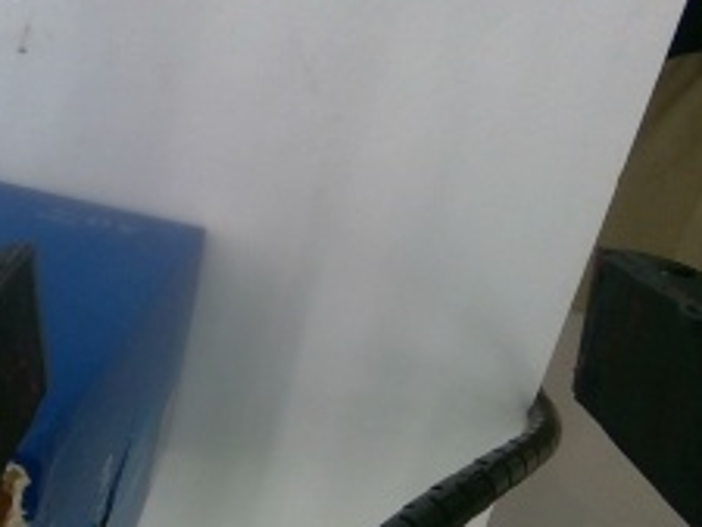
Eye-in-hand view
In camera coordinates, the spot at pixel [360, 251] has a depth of 10.2 inches.
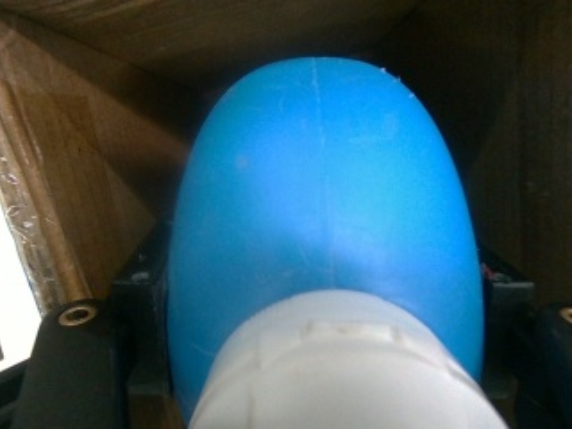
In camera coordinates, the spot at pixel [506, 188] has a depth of 3.5 inches.
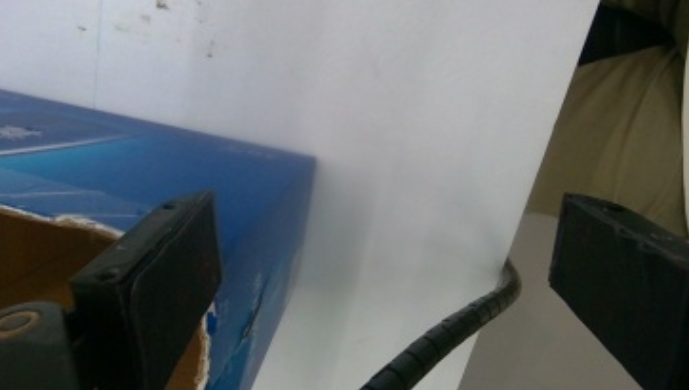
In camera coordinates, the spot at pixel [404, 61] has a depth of 9.9 inches.
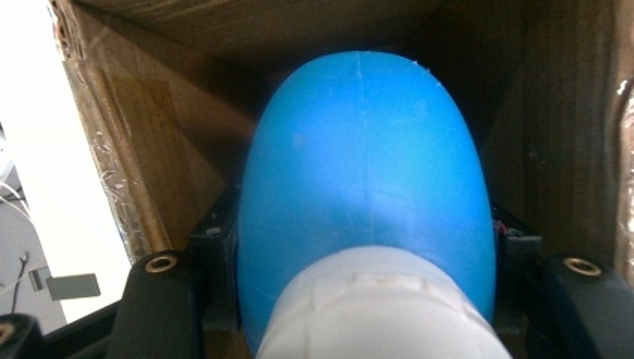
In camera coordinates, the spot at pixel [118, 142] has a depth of 2.5 inches.
